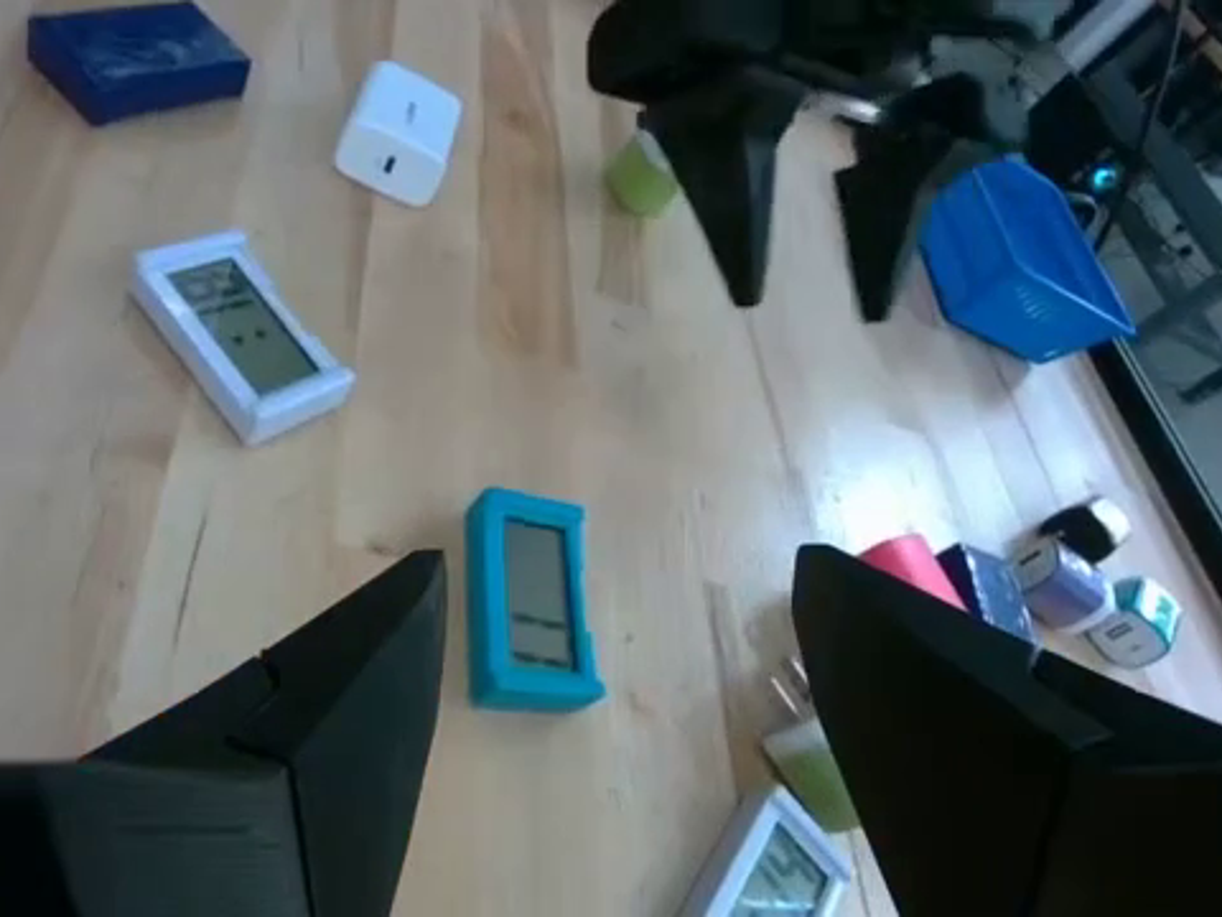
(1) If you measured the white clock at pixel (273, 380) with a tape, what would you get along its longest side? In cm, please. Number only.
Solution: 6.5
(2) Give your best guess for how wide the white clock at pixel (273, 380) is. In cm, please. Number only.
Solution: 3.5
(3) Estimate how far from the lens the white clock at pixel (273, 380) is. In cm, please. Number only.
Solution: 23.7
